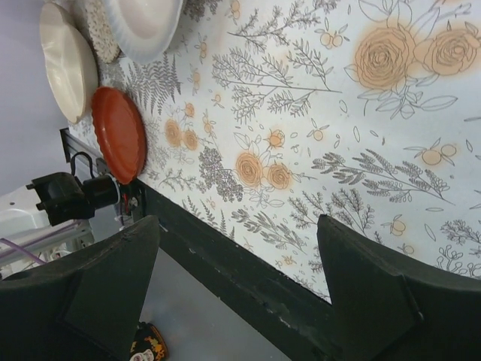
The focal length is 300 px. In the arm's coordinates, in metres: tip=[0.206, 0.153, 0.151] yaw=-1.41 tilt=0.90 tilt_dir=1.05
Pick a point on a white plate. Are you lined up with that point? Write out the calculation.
White plate: at (144, 24)
Spot straight below the gripper: (358, 165)
Offset right in the picture: about -0.278 m
Offset up in the picture: about 0.130 m
Picture right, in the arm's axes = (cos(yaw), sin(yaw)) = (cos(-1.41), sin(-1.41)) = (0.160, -0.987)
Picture up, in the arm's axes = (-sin(yaw), cos(yaw)) = (0.987, 0.160)
Move = offset right * picture right + offset up * picture up = -0.278 * (0.160, -0.987) + 0.130 * (0.987, 0.160) = (0.084, 0.295) m
New position = tip + move = (0.206, 0.153) + (0.084, 0.295) = (0.290, 0.448) m
Length of the move = sqrt(0.084^2 + 0.295^2) = 0.307 m
Lined up (within 0.02 m)? 0.307 >= 0.02, so no
